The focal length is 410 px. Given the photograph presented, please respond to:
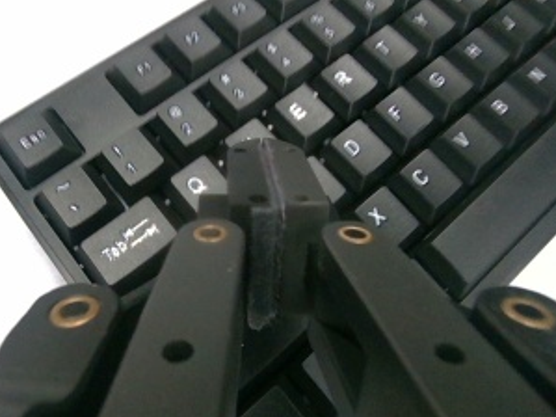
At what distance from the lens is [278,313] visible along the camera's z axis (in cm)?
8.8

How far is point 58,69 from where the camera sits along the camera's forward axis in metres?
0.137

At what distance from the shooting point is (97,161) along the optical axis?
4.27 inches

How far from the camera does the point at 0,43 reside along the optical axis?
5.42 inches

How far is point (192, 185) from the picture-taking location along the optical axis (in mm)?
107

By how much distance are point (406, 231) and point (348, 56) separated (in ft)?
0.188

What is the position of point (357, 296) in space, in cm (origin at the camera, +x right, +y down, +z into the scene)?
(1.2, 1.4, 6.4)

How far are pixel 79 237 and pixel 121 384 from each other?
0.214 ft

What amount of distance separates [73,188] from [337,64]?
86 mm

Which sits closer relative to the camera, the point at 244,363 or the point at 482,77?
the point at 244,363

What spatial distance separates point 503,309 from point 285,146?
57mm

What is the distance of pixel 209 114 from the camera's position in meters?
0.115

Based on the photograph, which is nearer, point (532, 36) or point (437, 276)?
point (437, 276)

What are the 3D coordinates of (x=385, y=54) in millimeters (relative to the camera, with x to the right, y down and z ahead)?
(33, -48, 131)

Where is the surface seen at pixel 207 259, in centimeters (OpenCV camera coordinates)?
(-1.2, 0.9, 6.9)

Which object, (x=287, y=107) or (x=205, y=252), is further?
(x=287, y=107)

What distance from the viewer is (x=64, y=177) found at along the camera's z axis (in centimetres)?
10.3

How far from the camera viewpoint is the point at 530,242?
123mm

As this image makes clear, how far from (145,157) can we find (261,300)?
5.2cm

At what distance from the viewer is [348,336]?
7.4cm

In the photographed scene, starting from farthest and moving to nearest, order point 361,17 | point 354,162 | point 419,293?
point 361,17 > point 354,162 > point 419,293

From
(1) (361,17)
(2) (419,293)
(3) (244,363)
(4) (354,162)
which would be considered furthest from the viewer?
(1) (361,17)
